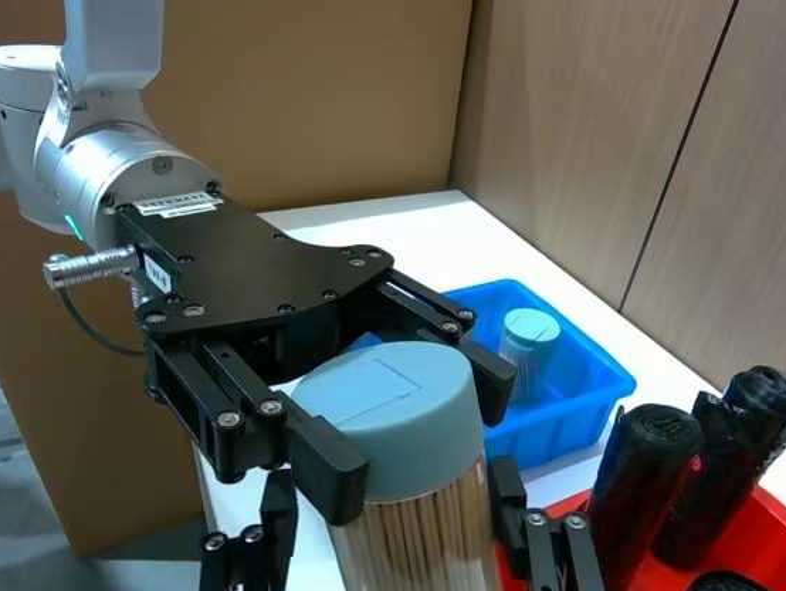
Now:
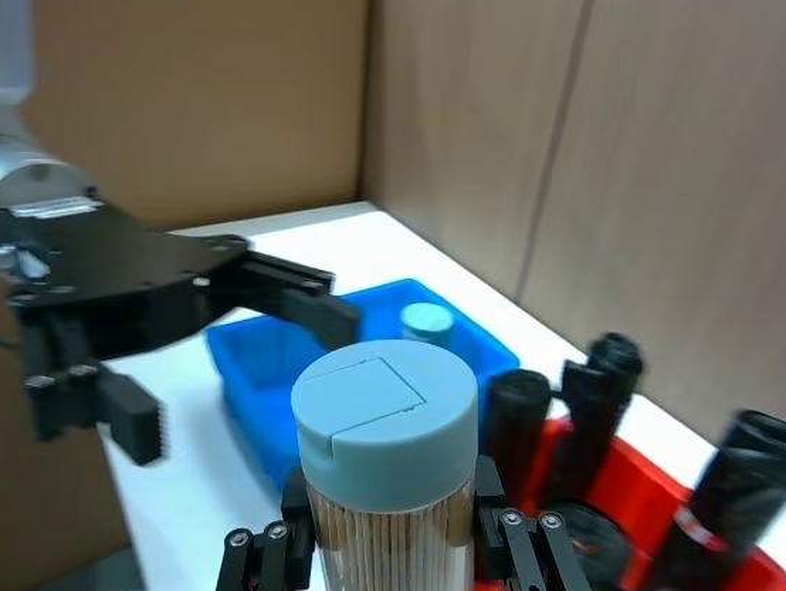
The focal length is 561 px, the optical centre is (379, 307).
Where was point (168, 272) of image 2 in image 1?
[307, 292]
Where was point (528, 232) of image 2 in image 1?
[642, 235]
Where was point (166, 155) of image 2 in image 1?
[261, 136]
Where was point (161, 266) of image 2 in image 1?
[292, 280]
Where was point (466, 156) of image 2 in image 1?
[575, 149]
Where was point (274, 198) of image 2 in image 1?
[364, 183]
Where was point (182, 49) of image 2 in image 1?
[284, 26]
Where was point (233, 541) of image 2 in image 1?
on the gripper
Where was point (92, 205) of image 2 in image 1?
[214, 203]
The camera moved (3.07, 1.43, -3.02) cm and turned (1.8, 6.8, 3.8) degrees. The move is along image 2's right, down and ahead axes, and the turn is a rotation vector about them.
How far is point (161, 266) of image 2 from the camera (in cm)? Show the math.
Match in image 1: (292, 280)
Lens distortion: small
Corrected for the turn = (292, 280) rotated by (-1.8, -6.8, -3.8) degrees = (221, 305)
Shift in x = 221 - 161 = 60 px
Pixels from centre = 221 - 379 = -158 px
Depth = (focal length × move right - pixels from centre × move ahead) / shift = (561 × 3.07 - (-158) × (-3.02)) / 60 = (1722.27 - 477.16) / 60 = 1245.11 / 60 = 20.8 cm
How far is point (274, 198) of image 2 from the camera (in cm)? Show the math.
Match in image 1: (364, 183)
Lens distortion: small
Corrected for the turn = (364, 183) rotated by (-1.8, -6.8, -3.8) degrees = (290, 204)
Shift in x = 290 - 274 = 16 px
Pixels from centre = 290 - 379 = -89 px
Depth = (focal length × move right - pixels from centre × move ahead) / shift = (561 × 3.07 - (-89) × (-3.02)) / 16 = (1722.27 - 268.78) / 16 = 1453.49 / 16 = 90.8 cm
